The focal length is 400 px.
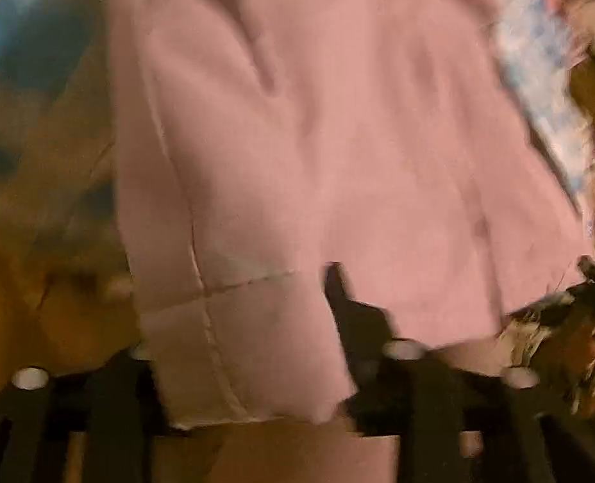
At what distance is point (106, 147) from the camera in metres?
0.229

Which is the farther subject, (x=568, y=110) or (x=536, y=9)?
(x=568, y=110)

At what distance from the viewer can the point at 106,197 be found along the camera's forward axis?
0.277 m

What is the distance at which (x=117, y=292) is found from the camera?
0.500 metres

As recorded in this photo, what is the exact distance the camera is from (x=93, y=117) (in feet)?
0.667

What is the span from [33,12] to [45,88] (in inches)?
1.76

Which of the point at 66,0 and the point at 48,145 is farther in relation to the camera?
the point at 48,145

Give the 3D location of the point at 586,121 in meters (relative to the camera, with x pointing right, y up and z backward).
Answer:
(1.104, 0.392, -1.144)

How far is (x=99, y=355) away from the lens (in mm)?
473

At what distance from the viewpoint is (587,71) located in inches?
44.62

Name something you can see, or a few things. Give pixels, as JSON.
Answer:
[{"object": "pink garment", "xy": [338, 118]}]

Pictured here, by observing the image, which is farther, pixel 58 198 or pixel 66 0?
pixel 58 198

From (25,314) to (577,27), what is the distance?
1782 millimetres

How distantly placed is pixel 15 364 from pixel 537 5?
4.916 ft

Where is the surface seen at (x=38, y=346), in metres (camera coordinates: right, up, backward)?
(-0.335, -0.154, -0.429)

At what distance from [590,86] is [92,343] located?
169.9 centimetres

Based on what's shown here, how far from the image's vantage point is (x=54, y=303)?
45.0 centimetres

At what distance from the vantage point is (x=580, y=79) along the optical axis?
43.99 inches
